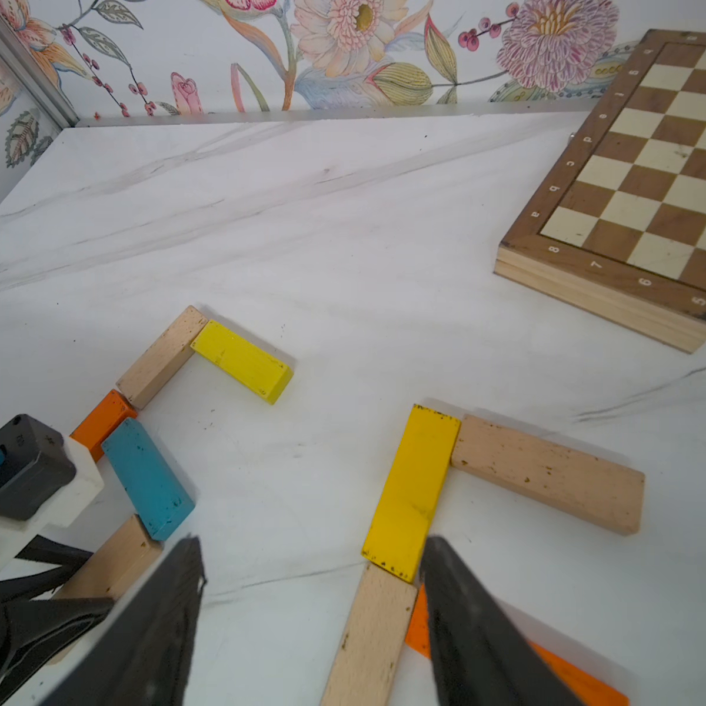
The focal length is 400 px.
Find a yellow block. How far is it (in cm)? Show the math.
Pixel: (412, 489)
Endpoints: (385, 483), (437, 502)
Span in pixels = sqrt((437 - 385)^2 + (502 - 483)^2) = 55 px
Physical span ≈ 3.1 cm
Distance = focal length * physical span / span in pixels = 400 * 3.1 / 55 = 22.5 cm
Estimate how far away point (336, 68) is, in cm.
45.0
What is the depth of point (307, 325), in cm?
32.4
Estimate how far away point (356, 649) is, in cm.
20.2
